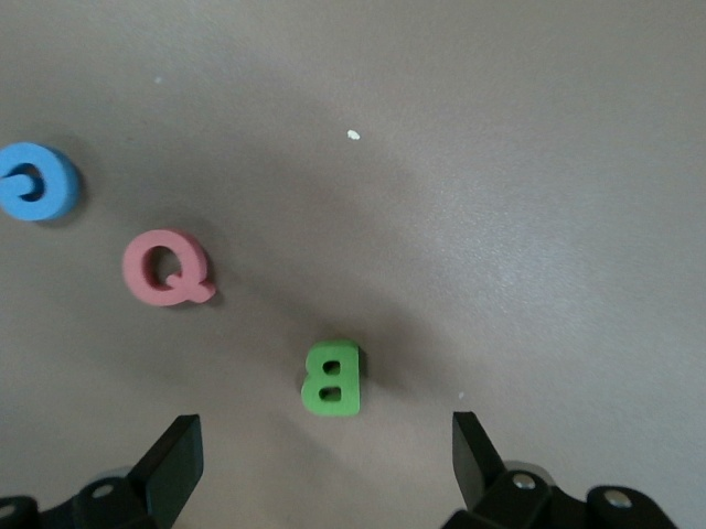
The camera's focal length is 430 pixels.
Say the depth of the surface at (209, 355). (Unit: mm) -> 187 mm.
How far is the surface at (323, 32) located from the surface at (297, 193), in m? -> 0.064 m.
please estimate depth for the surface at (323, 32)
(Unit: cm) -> 16.6 cm.
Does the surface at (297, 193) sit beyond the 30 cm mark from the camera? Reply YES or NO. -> NO.
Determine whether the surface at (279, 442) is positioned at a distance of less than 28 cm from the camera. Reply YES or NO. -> YES.
